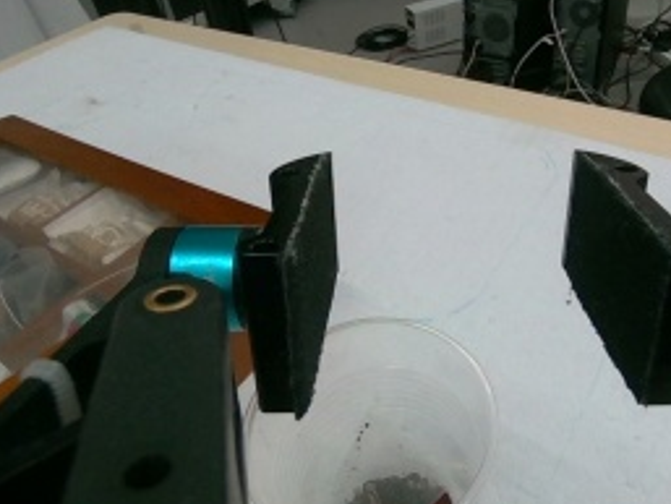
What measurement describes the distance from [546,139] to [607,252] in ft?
1.088

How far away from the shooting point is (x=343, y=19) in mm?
2481

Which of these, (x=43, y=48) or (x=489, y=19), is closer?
(x=43, y=48)

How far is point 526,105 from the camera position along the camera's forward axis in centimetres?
44.7

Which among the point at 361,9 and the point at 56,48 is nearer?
the point at 56,48

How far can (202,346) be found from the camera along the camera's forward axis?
0.221 ft

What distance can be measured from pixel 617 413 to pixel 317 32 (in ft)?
7.870

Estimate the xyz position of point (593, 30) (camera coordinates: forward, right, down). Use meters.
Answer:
(1.582, 0.770, -0.663)

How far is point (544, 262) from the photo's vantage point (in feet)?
1.015

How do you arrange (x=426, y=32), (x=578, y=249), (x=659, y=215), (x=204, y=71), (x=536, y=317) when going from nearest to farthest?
(x=659, y=215), (x=578, y=249), (x=536, y=317), (x=204, y=71), (x=426, y=32)

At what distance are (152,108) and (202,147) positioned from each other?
0.099 meters

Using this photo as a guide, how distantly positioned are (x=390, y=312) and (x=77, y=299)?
150 mm

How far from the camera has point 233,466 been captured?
0.184 feet

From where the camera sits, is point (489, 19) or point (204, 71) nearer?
point (204, 71)

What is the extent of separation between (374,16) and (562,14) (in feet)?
3.382

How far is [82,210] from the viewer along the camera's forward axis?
1.091ft

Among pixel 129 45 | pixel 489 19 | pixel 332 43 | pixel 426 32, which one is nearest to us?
pixel 129 45

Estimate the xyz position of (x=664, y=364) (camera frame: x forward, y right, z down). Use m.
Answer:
(0.076, 0.047, 0.016)

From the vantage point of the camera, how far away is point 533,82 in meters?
1.707

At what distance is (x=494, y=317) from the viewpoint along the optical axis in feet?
0.945

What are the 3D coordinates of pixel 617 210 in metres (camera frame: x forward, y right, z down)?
(0.085, 0.045, -0.007)

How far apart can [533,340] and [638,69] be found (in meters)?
1.924

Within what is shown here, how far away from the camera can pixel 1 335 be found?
0.905 feet
